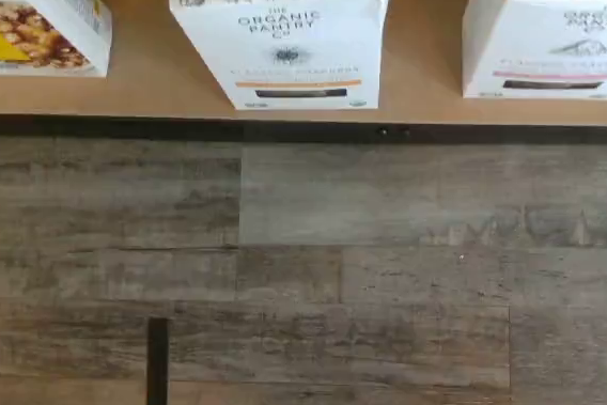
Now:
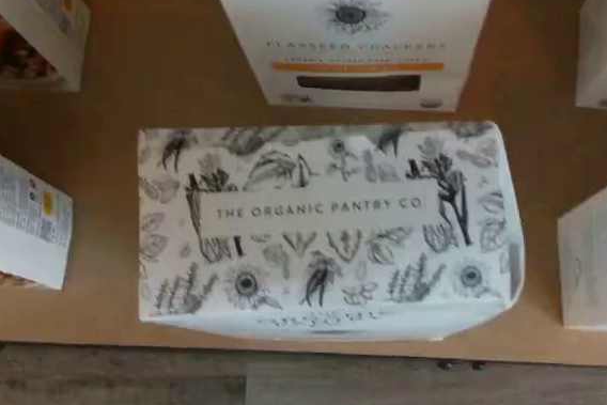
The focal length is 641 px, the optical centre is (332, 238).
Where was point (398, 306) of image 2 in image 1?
[319, 2]
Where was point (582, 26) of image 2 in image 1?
out of view
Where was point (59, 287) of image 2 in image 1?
[104, 75]
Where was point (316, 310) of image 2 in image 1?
[272, 5]
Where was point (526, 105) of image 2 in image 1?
out of view
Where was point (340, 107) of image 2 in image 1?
out of view
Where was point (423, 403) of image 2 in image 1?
[370, 174]
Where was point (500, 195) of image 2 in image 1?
out of view
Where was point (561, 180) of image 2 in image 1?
out of view
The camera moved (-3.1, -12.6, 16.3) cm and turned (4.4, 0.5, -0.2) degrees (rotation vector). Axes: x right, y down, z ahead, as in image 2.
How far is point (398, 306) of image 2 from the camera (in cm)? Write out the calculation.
Same point in image 1: (319, 2)
Lens distortion: small
Corrected for the turn = (319, 2) rotated by (-4.4, -0.5, 0.2) degrees = (315, 56)
Parallax in y = 56 - 306 = -250 px
Pixels from centre = 56 - 238 = -182 px
Depth = (focal length * move down - pixels from centre * move ahead) / parallax = (641 * (-12.6) - (-182) * 16.3) / (-250) = (-8076.6 - (-2966.6)) / (-250) = -5110 / (-250) = 20.4 cm
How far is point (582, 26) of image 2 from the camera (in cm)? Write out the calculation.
Same point in image 1: out of view, so can't triangulate
Depth ≈ 40.1 cm
